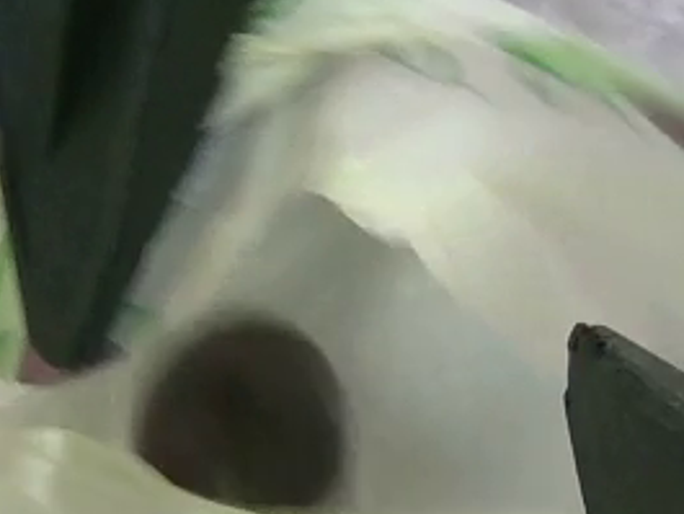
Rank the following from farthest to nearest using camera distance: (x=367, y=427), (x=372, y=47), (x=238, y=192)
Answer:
(x=367, y=427)
(x=238, y=192)
(x=372, y=47)

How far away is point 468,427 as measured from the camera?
0.35 meters

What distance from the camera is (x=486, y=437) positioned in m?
0.35

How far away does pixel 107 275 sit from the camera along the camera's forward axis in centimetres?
16.3

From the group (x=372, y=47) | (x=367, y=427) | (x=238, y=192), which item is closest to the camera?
(x=372, y=47)

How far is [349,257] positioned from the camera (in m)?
0.36

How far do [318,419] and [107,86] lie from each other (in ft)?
0.70

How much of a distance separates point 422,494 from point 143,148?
0.22 metres

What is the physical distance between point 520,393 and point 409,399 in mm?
38

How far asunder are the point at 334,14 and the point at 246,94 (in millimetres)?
22

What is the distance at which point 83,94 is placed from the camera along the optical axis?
15.8cm

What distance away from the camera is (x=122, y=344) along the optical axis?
0.17 metres

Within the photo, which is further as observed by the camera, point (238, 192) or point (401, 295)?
point (401, 295)

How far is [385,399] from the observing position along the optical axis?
0.35m

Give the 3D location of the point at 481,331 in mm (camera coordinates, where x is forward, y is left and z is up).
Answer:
(356, -49, -26)

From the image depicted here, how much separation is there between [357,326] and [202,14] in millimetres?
226

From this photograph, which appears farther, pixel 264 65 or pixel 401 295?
pixel 401 295

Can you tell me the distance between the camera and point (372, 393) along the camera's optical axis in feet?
1.15

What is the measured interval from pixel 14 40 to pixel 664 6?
29.9 centimetres

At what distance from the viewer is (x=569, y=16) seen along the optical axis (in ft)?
1.29

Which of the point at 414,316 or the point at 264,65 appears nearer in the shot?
the point at 264,65

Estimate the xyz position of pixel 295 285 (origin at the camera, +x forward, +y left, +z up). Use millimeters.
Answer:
(359, 17, -10)

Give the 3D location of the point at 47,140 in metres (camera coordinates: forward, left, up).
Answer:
(0.164, 0.048, 0.019)
